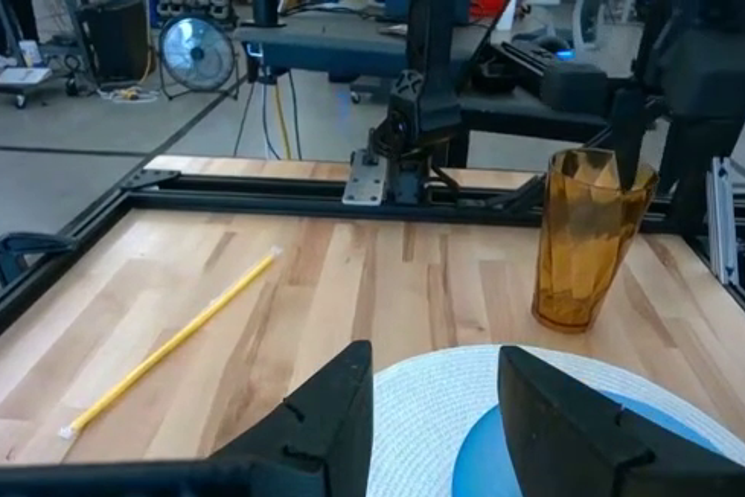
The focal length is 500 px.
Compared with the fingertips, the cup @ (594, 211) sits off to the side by 0.150 m right.
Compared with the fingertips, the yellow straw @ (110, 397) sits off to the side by 0.236 m left.
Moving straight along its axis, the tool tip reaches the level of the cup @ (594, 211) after 0.300 m.
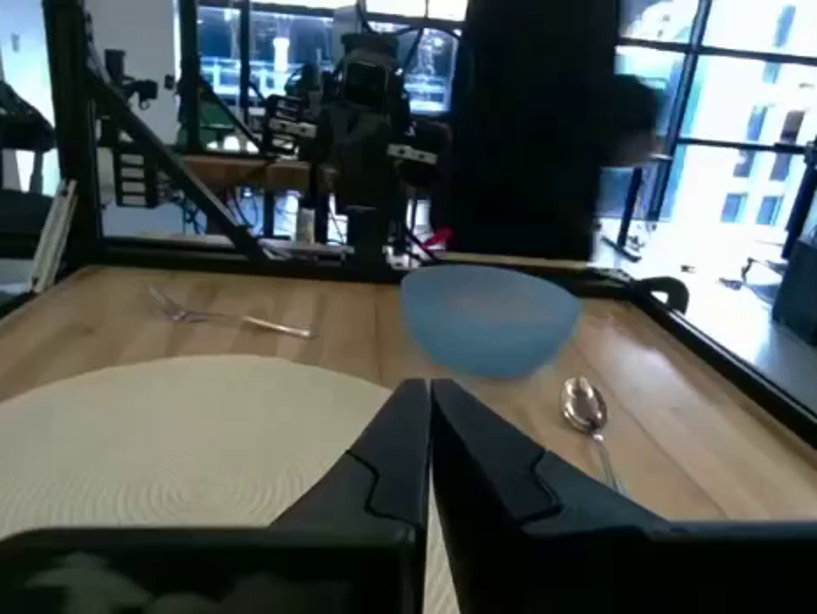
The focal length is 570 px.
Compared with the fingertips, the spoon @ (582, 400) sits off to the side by 0.150 m right.
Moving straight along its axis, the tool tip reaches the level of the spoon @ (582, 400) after 0.316 m.
